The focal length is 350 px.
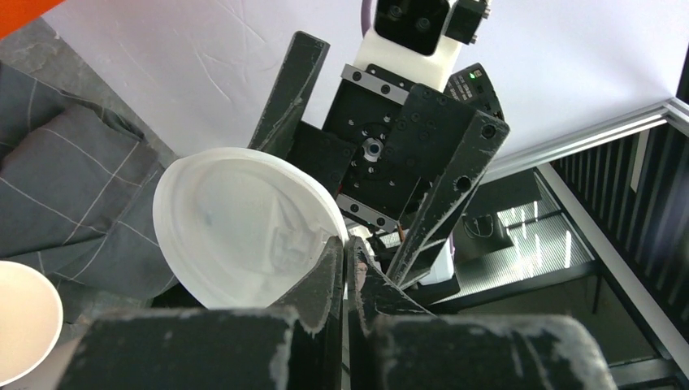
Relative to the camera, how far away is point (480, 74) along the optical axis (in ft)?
0.89

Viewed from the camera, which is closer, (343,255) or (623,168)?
(343,255)

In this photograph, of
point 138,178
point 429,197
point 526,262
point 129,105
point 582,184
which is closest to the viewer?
point 429,197

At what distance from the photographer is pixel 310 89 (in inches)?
8.35

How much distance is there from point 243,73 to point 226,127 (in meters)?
0.12

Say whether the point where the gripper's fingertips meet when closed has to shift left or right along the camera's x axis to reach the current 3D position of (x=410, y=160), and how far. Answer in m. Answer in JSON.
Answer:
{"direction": "right", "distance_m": 0.039}

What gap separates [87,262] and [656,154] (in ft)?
10.08

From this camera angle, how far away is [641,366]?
2828 millimetres

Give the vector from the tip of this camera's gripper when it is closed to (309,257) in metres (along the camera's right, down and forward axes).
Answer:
(-0.017, 0.009, 0.011)

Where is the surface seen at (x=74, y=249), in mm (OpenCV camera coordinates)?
(-294, 56, 371)

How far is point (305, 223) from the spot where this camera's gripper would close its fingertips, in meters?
0.02

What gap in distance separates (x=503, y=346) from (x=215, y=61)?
2.167 feet

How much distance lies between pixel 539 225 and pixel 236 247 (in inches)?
168.16

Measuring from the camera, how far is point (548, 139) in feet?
2.47

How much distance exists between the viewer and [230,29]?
1.843 ft

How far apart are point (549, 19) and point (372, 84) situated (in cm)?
53.3

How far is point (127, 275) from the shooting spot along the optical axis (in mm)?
427

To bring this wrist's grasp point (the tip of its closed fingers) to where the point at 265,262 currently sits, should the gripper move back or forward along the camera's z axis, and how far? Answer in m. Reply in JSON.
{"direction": "forward", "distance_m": 0.019}

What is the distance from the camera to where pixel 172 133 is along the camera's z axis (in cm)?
68.5

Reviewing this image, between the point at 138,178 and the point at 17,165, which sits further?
the point at 138,178

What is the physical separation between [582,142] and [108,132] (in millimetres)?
871

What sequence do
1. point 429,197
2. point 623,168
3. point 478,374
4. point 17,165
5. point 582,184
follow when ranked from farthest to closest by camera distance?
point 582,184 > point 623,168 > point 17,165 > point 429,197 > point 478,374

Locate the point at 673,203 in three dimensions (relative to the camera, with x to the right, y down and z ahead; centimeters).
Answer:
(217.3, 4.9, 234.3)

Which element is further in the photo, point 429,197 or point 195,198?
point 429,197

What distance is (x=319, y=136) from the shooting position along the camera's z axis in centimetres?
22.4

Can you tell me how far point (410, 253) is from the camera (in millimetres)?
168

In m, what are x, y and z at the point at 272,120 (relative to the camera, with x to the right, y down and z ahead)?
(-0.043, -0.042, 0.195)
